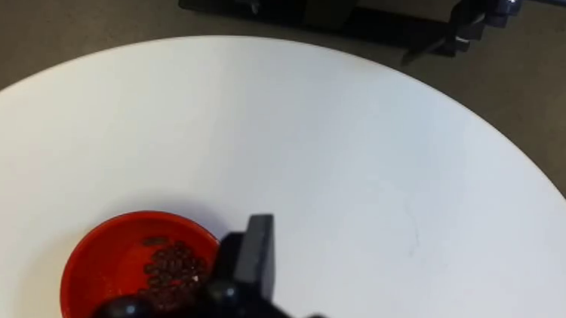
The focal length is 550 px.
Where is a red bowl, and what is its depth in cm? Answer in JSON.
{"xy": [105, 276], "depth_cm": 53.3}
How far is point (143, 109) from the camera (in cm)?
54.9
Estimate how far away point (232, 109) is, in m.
0.56
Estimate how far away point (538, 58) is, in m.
1.35
